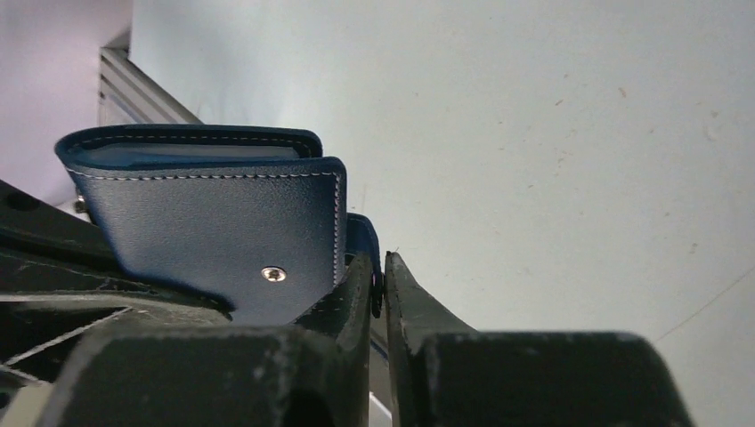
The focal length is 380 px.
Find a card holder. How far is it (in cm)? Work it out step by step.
Location: (215, 199)
Edges: (97, 222), (346, 227)
Size in pixels = sqrt((346 - 97)**2 + (227 - 222)**2) = 249 px
Real size ~ 7.5 cm
Distance from the camera = focal length * real size / size in pixels = 380 * 7.5 / 249 = 11.4 cm
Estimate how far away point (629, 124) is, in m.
0.245
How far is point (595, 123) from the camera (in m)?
0.256
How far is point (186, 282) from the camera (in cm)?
14.2
